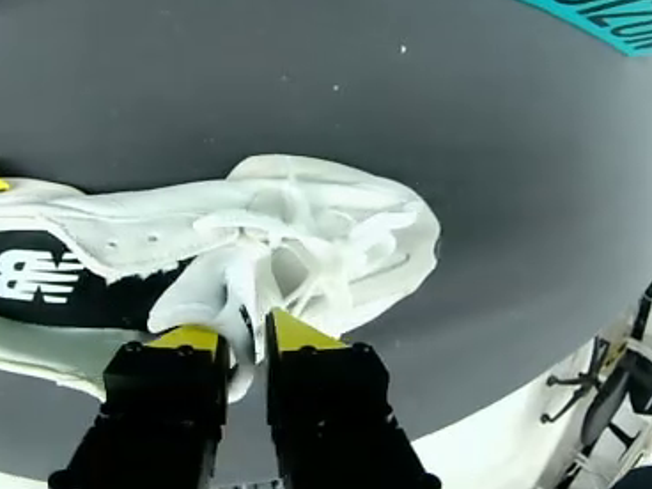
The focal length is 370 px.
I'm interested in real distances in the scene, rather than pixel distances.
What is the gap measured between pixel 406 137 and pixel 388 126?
0.016m

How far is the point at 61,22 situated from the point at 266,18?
0.128m

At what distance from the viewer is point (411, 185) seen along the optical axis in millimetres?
256

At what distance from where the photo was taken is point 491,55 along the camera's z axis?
26.0 cm

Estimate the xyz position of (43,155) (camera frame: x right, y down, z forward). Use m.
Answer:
(-0.162, -0.047, 0.168)

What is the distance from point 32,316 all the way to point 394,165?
0.791 ft

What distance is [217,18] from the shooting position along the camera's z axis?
18.4cm

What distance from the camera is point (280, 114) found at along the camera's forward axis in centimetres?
21.2

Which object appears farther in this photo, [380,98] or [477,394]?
[477,394]

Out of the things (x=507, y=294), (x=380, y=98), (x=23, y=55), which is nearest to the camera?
(x=23, y=55)

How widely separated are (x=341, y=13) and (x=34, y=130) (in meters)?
0.207

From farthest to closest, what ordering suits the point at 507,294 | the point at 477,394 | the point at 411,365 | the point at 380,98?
the point at 477,394
the point at 507,294
the point at 411,365
the point at 380,98

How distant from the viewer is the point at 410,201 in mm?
192

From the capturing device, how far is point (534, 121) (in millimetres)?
292

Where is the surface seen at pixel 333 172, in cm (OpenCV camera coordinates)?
(0.5, -4.0, 20.9)

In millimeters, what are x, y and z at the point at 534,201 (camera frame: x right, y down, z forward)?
(196, -30, 311)

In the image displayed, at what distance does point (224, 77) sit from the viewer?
195mm

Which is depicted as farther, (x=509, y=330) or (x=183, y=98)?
(x=509, y=330)

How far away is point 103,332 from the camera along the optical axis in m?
0.174

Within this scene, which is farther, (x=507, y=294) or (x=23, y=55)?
(x=507, y=294)

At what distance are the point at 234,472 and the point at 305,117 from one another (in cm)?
29.1

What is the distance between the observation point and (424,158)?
0.836ft

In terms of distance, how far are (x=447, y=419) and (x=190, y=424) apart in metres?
0.353
